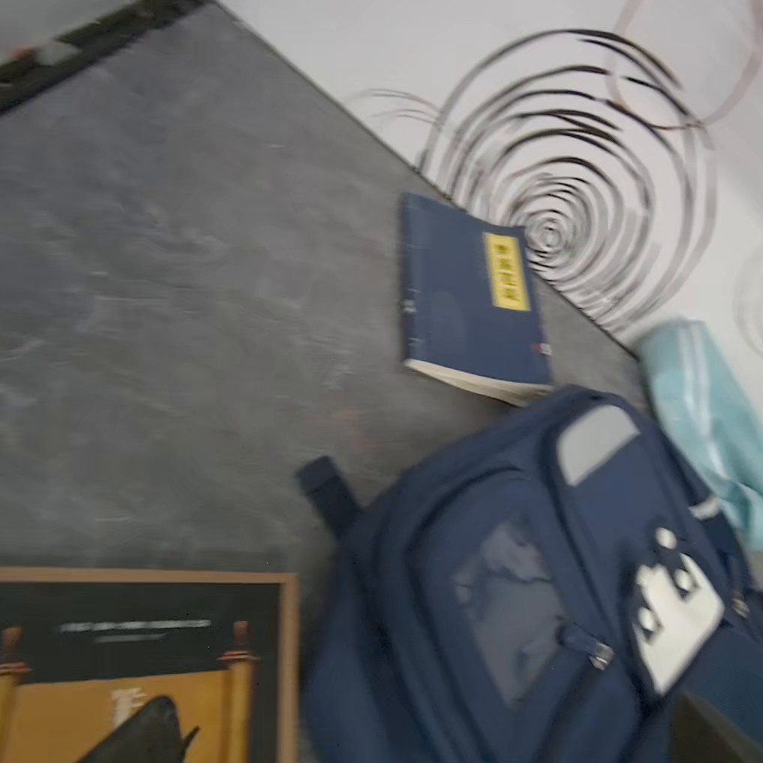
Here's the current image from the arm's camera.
If x runs from the photo's left edge rightward, is the bag strap at x=319, y=476's x minus the blue book at x=469, y=301's x negative?
yes
If the gripper must move away from the bag strap at x=319, y=476, should it shift left or right in this view?
right
